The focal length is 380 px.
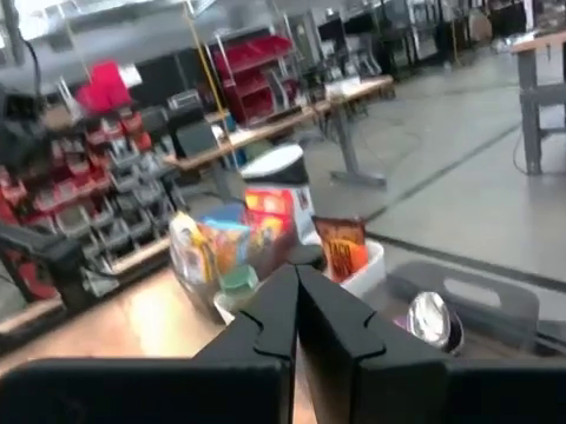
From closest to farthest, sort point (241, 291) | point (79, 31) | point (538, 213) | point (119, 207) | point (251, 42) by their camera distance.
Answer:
point (241, 291), point (538, 213), point (119, 207), point (79, 31), point (251, 42)

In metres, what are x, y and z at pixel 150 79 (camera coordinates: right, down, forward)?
(-1.698, -1.691, 4.751)

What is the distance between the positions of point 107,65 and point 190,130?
604mm

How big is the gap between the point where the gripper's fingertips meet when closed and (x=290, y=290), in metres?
0.023

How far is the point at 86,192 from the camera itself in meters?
2.169

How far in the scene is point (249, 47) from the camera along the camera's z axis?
203.85 inches

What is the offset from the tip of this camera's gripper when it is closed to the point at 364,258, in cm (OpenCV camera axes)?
(9.9, 4.0, 38.0)

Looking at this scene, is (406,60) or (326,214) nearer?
(326,214)

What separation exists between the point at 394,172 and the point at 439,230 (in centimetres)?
112.7

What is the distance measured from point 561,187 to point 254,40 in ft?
13.736

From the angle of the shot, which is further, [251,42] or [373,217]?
[251,42]

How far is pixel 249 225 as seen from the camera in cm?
63.8

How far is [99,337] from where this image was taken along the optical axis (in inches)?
24.98

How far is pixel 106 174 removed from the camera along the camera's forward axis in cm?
223.4

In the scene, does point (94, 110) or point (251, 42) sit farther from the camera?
point (251, 42)

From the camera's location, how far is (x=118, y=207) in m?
2.327

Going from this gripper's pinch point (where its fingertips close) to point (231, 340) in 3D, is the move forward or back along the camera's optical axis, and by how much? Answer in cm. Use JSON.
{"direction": "back", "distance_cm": 4.7}

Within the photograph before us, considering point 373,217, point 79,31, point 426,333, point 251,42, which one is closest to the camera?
point 426,333

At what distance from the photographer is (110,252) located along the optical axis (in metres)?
2.268

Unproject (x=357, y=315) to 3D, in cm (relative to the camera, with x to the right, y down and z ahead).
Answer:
(1.4, 2.0, 7.4)

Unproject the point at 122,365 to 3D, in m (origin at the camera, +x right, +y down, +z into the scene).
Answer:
(-0.015, 0.014, 0.034)

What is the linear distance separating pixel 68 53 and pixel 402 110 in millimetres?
4266

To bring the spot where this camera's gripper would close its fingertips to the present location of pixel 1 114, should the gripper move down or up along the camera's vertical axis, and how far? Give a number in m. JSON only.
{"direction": "up", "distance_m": 0.166}

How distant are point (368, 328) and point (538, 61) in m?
2.856

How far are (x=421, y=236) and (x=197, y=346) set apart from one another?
196.4cm

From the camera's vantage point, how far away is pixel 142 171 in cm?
231.1

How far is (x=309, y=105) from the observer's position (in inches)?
111.48
